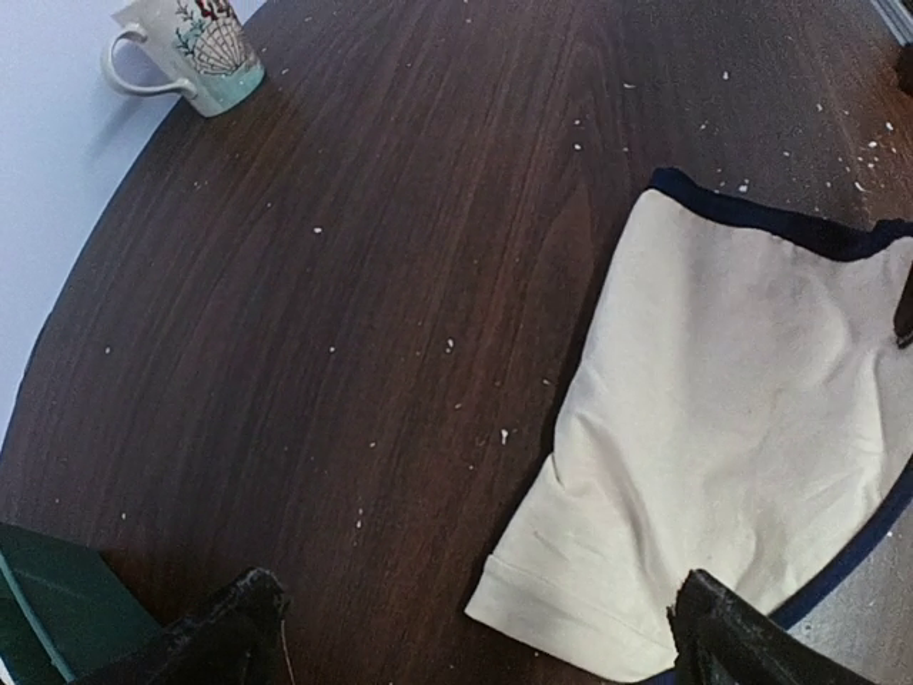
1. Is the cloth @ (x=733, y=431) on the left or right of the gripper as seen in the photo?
right
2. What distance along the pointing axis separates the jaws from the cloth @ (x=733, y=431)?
7.7 centimetres
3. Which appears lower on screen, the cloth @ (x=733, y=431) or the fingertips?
the fingertips
